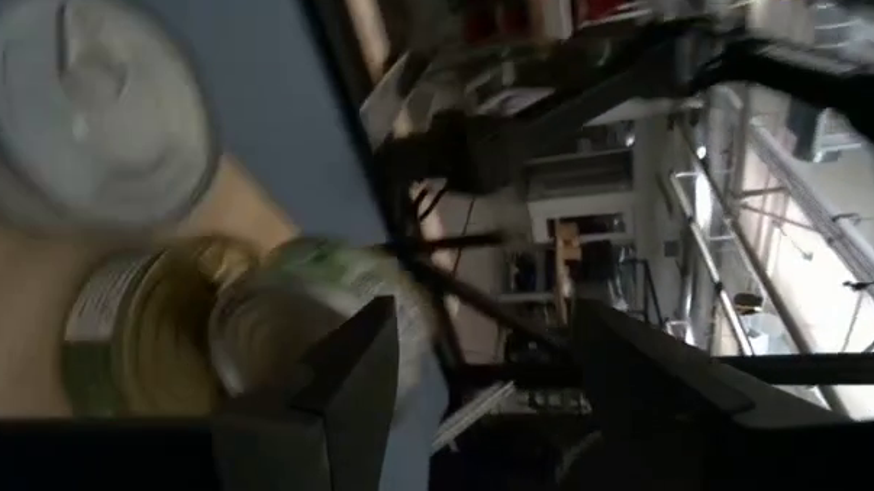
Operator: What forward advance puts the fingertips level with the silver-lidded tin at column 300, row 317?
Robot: 0.042 metres
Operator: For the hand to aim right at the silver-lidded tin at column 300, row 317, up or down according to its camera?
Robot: Down
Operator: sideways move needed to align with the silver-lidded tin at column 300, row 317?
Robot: Left: 0.059 metres
